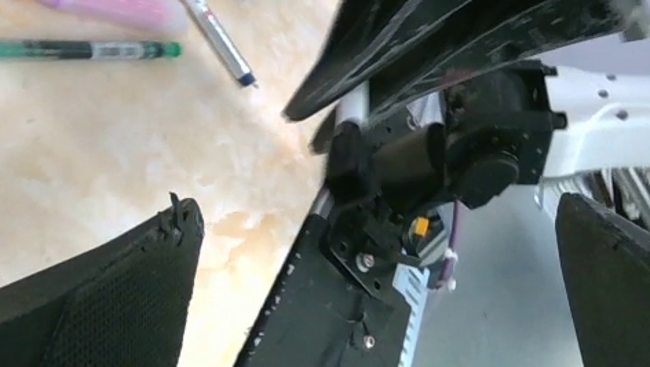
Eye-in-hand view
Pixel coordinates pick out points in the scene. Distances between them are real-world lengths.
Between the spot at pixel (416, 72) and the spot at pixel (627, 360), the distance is 12.9 cm.
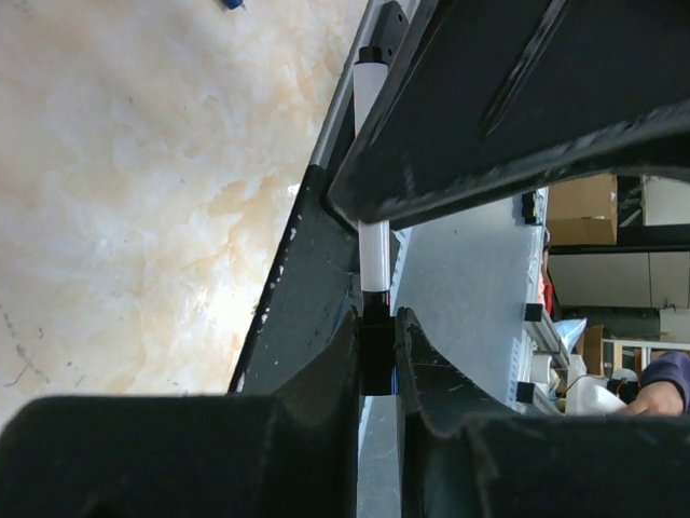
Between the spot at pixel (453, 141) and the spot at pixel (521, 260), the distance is 65.3 cm.
